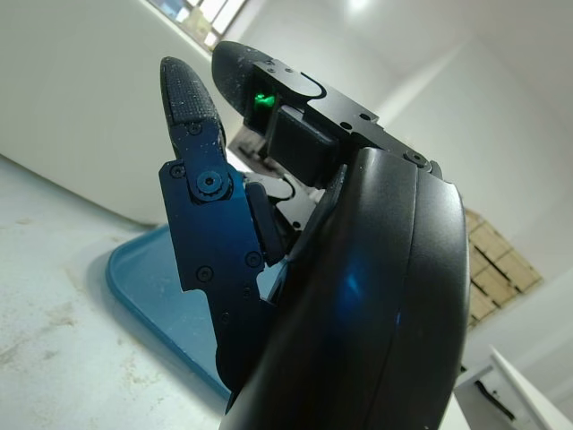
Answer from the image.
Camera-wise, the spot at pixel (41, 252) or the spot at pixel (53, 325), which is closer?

The spot at pixel (53, 325)

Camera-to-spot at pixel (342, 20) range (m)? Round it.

2.64 m

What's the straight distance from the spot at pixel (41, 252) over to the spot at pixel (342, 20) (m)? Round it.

3.22 m

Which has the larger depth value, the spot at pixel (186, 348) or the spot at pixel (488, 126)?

The spot at pixel (488, 126)

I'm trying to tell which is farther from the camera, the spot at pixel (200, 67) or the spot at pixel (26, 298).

The spot at pixel (200, 67)

